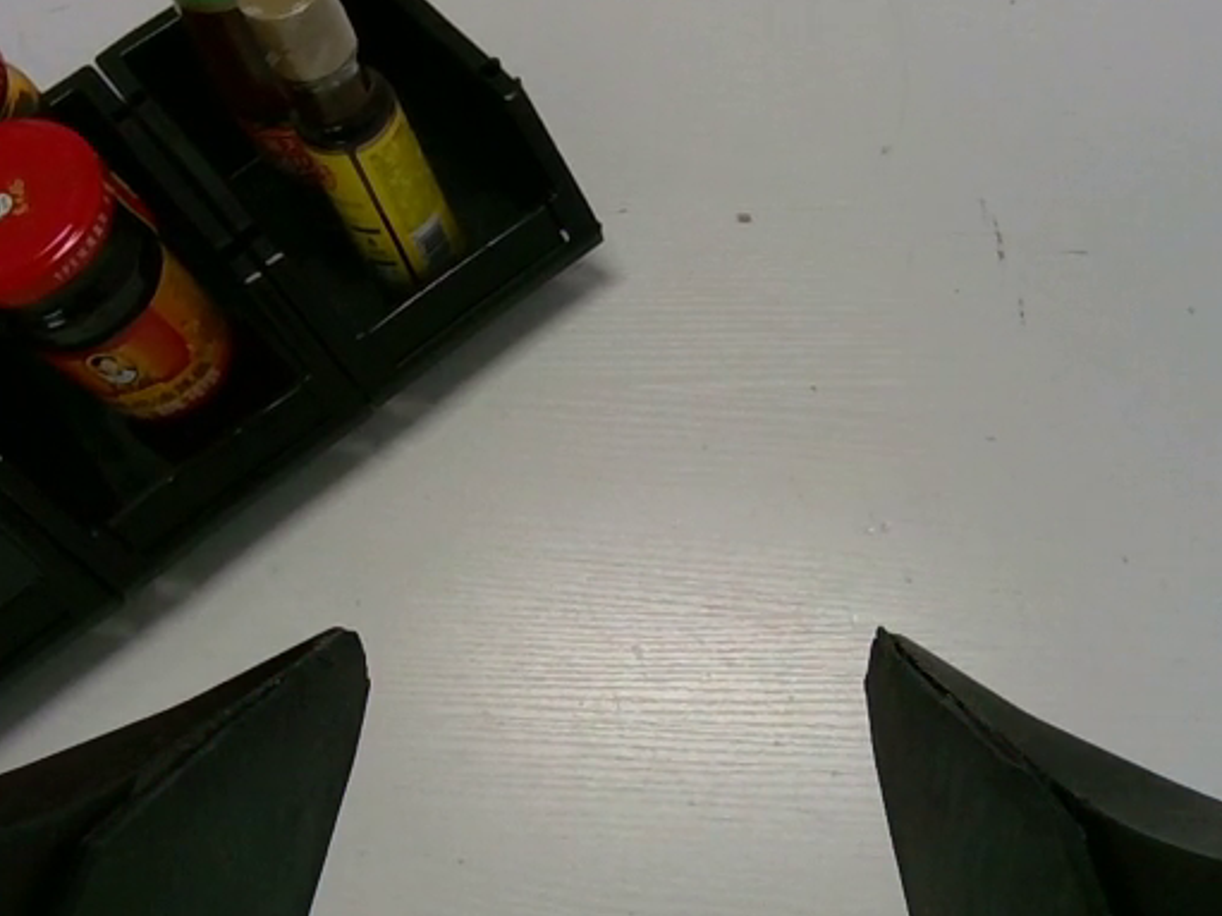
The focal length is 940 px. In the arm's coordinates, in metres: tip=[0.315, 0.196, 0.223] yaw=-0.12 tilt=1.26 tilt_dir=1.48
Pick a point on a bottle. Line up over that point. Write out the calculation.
Bottle: at (347, 113)
Going straight down, the gripper lands at: (699, 802)
Gap right in the picture ~ -0.109 m
Gap up in the picture ~ 0.216 m
Picture right, in the arm's axes = (cos(yaw), sin(yaw)) = (cos(-0.12), sin(-0.12)) = (0.993, -0.120)
Picture up, in the arm's axes = (-sin(yaw), cos(yaw)) = (0.120, 0.993)
Move = gap right * picture right + gap up * picture up = -0.109 * (0.993, -0.120) + 0.216 * (0.120, 0.993) = (-0.082, 0.228) m
Target = tip + move = (0.315, 0.196) + (-0.082, 0.228) = (0.233, 0.424) m
Distance to move = sqrt((-0.082)**2 + 0.228**2) = 0.242 m
Lined up before the move (within 0.02 m)? 0.242 >= 0.02, so no
